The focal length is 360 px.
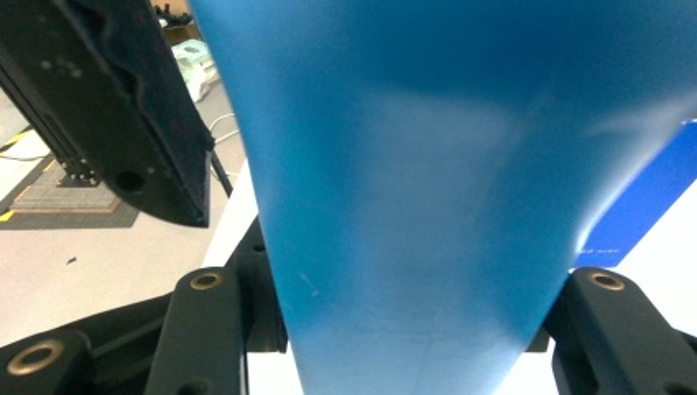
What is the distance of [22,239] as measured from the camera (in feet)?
5.21

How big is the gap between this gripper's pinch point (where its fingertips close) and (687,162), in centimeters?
25.5

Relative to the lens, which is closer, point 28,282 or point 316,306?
point 316,306

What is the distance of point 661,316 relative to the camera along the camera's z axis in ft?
0.20

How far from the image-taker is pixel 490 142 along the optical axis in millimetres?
40

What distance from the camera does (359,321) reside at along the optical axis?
65mm

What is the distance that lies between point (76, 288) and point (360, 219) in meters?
1.73

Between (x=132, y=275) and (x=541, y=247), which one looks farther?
(x=132, y=275)

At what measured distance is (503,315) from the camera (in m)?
0.06

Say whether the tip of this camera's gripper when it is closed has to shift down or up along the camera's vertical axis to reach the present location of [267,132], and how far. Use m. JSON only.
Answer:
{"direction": "up", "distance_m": 0.017}

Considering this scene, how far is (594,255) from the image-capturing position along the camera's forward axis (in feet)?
1.03

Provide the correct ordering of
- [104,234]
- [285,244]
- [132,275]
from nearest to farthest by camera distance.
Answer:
[285,244] < [132,275] < [104,234]

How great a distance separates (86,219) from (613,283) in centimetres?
201.4

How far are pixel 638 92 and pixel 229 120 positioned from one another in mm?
2226

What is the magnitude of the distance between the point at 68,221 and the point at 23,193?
432mm

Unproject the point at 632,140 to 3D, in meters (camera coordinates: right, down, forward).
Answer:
(0.034, -0.007, 0.042)

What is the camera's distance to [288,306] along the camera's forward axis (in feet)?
0.23

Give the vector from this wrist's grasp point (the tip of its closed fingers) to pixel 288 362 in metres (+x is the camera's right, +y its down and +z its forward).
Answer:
(-0.054, 0.119, 0.163)

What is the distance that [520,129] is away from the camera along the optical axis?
39 millimetres

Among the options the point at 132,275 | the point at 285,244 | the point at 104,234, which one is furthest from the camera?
the point at 104,234

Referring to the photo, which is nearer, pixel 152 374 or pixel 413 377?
pixel 152 374

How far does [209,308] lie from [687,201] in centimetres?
45.5

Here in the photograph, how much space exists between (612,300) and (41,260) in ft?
6.43

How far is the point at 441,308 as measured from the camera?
60 mm

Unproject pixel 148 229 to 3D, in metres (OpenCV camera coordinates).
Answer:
(-0.876, 0.138, 1.568)

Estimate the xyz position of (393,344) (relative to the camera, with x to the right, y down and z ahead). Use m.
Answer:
(0.009, 0.028, 0.068)

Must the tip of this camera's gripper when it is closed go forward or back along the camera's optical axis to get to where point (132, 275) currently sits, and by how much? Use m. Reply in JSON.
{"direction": "forward", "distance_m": 1.280}
